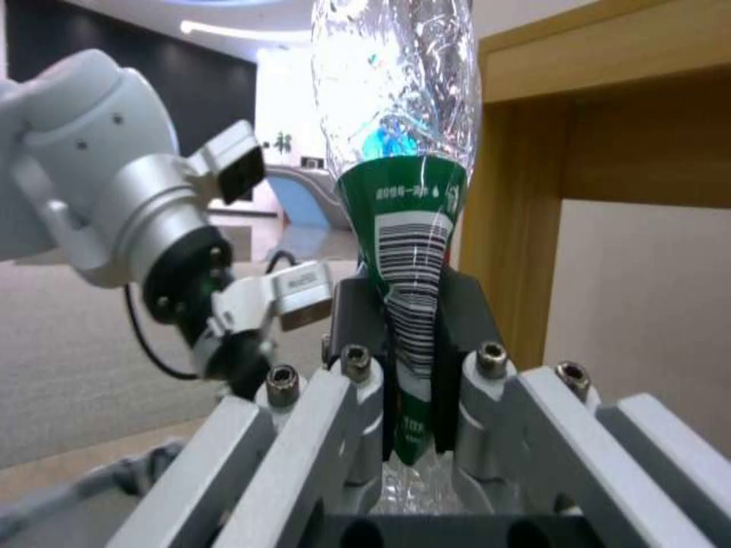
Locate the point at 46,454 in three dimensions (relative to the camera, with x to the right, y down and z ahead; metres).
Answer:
(-0.805, 0.343, 0.926)

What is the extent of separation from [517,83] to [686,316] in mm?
799

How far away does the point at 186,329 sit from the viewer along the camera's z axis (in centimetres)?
23.8

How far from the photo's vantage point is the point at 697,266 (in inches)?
40.59

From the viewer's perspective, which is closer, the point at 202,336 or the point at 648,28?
the point at 202,336

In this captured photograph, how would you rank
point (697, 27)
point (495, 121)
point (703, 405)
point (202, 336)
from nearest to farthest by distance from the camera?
1. point (202, 336)
2. point (697, 27)
3. point (495, 121)
4. point (703, 405)

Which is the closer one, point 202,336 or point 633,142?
point 202,336

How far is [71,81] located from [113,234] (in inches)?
3.12

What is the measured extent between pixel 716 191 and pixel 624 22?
44.8 cm

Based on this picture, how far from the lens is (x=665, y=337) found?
1.09 metres

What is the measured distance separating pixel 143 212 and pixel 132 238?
14mm

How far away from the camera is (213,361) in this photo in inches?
8.88

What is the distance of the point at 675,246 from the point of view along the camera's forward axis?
42.04 inches

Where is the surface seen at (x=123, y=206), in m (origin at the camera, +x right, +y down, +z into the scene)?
(-0.154, -0.032, 0.234)

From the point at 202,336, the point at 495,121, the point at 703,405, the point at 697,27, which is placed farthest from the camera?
the point at 703,405

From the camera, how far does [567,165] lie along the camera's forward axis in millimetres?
1013

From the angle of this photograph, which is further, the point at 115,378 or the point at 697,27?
the point at 115,378

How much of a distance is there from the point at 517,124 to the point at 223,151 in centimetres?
75.9

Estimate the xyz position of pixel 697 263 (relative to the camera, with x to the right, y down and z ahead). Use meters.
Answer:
(0.949, -0.022, 1.031)

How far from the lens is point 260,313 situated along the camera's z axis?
23.8cm

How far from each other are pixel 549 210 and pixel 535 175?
0.358ft

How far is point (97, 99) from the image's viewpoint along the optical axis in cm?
24.0

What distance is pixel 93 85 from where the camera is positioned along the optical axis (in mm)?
240
